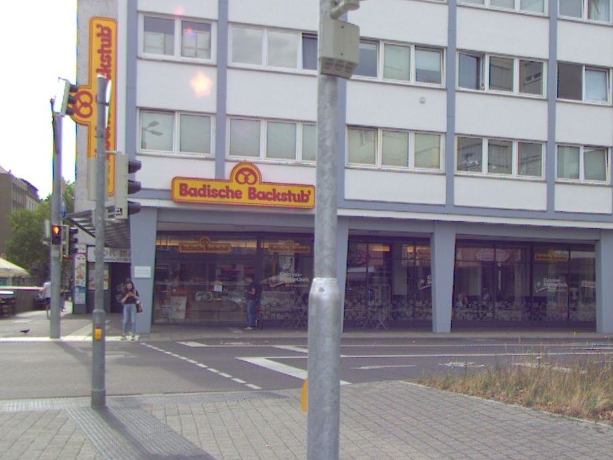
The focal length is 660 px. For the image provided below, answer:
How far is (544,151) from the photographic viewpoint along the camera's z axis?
2347cm

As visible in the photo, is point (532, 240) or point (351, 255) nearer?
point (532, 240)

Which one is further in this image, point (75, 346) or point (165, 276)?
point (165, 276)

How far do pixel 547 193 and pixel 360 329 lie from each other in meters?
8.83

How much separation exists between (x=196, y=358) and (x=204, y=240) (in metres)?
12.6

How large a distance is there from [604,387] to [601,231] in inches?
726

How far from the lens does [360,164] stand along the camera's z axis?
22053 millimetres

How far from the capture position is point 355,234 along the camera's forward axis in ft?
98.3

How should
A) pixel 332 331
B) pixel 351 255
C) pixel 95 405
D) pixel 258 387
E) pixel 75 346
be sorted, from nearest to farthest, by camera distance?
pixel 332 331 → pixel 95 405 → pixel 258 387 → pixel 75 346 → pixel 351 255

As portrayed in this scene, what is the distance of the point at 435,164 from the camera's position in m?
22.6

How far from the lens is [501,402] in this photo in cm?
736

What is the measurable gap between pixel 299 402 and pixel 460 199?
15822 mm

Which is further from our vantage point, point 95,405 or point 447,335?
point 447,335

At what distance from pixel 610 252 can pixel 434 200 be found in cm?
744

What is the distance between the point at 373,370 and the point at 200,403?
3.08 metres

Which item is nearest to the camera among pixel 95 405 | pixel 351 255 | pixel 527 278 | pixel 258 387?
pixel 95 405

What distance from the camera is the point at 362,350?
1365 centimetres

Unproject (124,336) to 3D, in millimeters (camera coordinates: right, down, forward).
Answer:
(-4508, 2544, 16515)

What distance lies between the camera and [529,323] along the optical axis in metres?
22.2

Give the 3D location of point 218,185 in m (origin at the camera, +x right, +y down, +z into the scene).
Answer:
(-2.70, -1.30, 20.81)

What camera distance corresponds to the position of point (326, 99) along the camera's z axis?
3199mm

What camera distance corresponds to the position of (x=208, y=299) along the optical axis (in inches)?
1145

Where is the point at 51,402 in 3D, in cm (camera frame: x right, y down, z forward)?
(-311, 202, 812)
